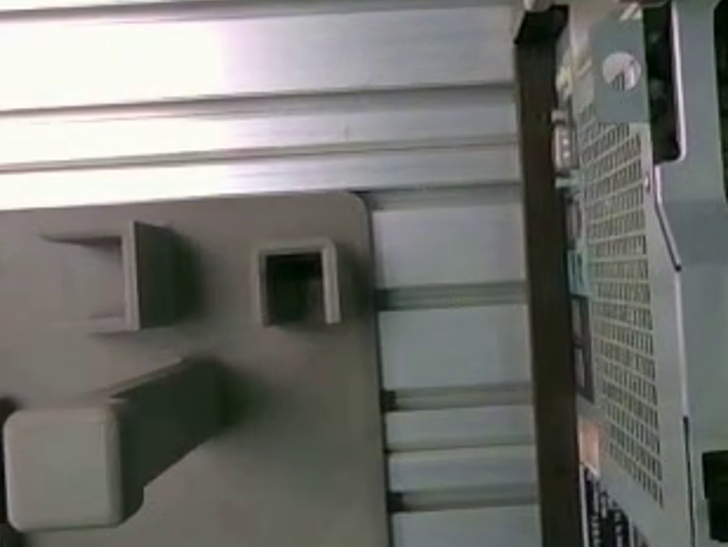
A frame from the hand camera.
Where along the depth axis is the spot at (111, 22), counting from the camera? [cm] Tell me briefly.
From where the picture was taken, the spot at (111, 22) is about 37.9 centimeters away.
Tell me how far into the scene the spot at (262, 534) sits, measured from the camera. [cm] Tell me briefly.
The spot at (262, 534) appears at a camera distance of 36.8 centimeters.
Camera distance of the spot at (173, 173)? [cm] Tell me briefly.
From the viewpoint of this photo, the spot at (173, 173) is 37.7 centimeters away.
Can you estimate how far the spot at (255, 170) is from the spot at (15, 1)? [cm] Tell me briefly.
The real-world distance between the spot at (15, 1) and the spot at (255, 170) is approximately 11.8 centimeters.
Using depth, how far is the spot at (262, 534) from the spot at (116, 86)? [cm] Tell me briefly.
The straight-line distance between the spot at (262, 534) and the spot at (116, 86) is 18.5 centimeters.
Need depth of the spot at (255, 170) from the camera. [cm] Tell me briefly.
Relative to the camera, the spot at (255, 170) sits at a depth of 37.5 centimeters.
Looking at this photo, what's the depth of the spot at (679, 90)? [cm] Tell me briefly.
The distance from the camera to the spot at (679, 90) is 21.1 centimeters.
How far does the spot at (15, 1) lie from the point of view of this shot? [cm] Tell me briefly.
The spot at (15, 1) is at a depth of 38.1 centimeters.
